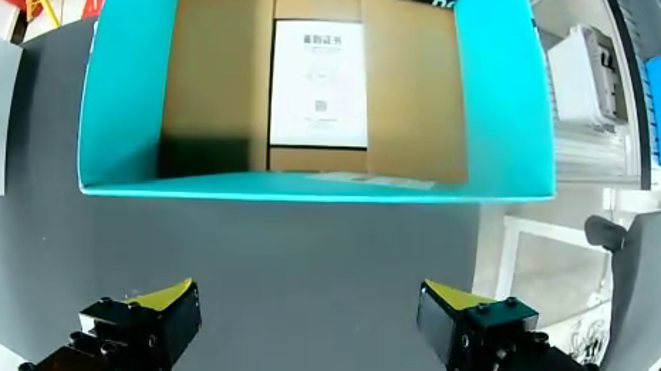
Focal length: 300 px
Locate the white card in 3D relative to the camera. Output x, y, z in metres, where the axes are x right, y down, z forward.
(0.007, -0.151, 0.347)
